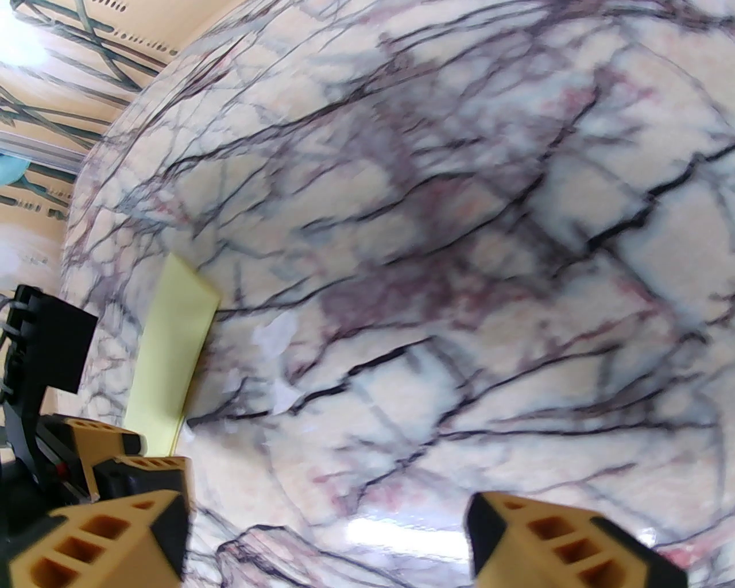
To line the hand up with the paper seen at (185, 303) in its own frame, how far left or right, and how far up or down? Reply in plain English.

The gripper should go 11.7 centimetres to the left and 5.0 centimetres down.

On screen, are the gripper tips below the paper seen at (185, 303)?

Yes.

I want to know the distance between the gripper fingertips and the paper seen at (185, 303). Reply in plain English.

23.2 centimetres.

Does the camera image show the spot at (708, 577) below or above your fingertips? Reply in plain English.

In the camera image, the spot at (708, 577) is below the fingertips.

